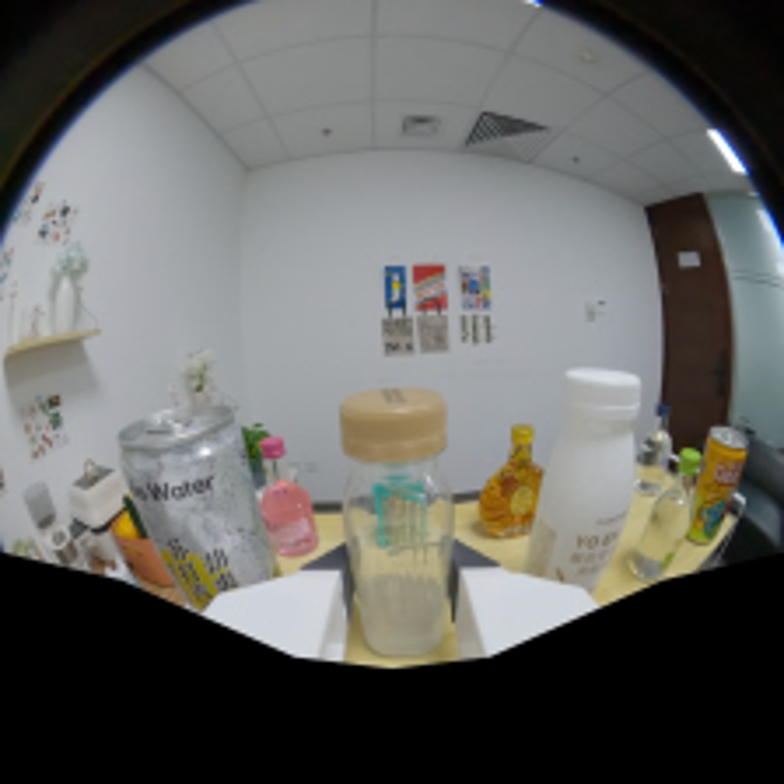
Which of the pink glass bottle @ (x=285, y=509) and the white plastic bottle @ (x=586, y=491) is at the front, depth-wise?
white plastic bottle

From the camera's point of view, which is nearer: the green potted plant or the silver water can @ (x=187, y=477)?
silver water can

